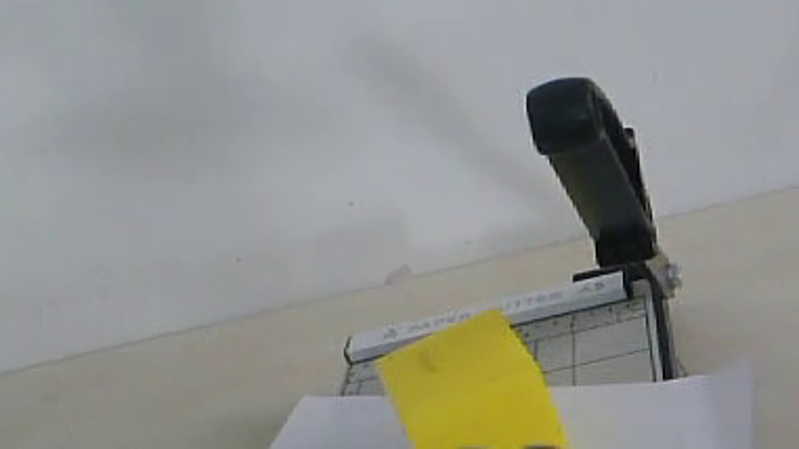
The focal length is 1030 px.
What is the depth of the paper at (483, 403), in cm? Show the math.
True size ≈ 5.8 cm
Edge pixels: (407, 436), (542, 379)
Size in the image = √((542 − 407)² + (436 − 379)²) = 147 px
Distance = focal length × true size / size in the image = 1030 × 5.8 / 147 = 40.6 cm
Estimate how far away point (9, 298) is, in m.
0.773
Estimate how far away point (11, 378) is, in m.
0.812
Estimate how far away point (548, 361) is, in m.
0.522
